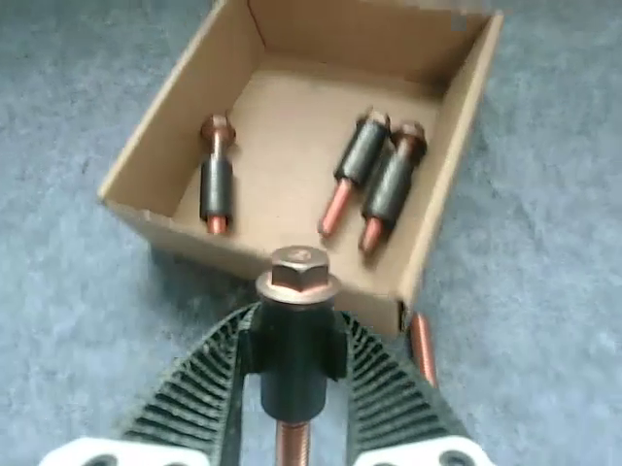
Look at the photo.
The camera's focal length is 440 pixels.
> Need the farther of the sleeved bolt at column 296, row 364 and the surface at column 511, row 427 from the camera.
the surface at column 511, row 427
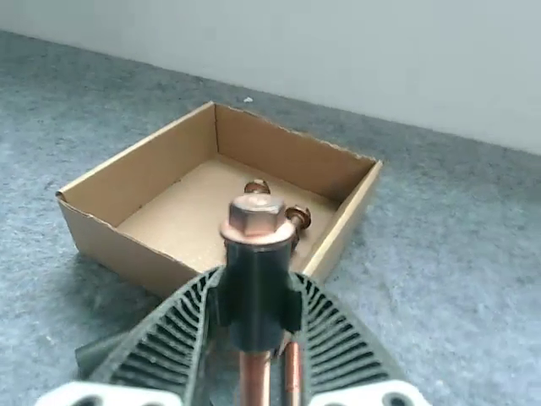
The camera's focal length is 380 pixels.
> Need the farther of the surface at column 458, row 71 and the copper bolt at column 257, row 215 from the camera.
the surface at column 458, row 71
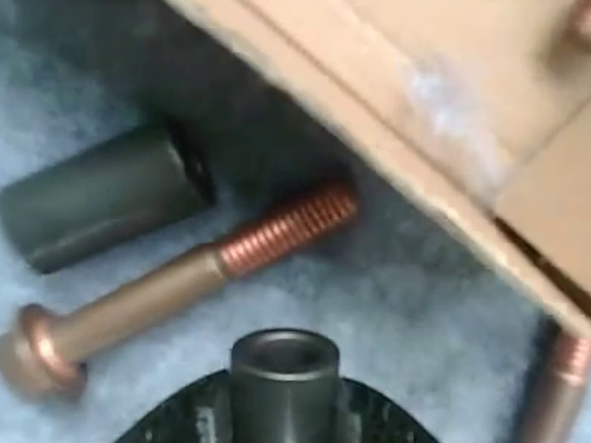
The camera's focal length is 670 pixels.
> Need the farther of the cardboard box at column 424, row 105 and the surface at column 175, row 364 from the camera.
the surface at column 175, row 364
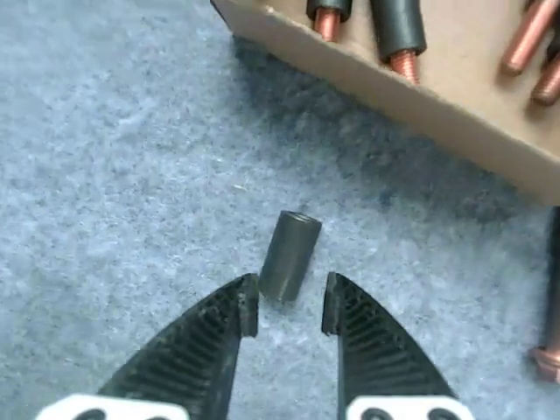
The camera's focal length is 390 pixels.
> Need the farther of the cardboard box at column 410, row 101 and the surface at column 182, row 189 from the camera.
the surface at column 182, row 189
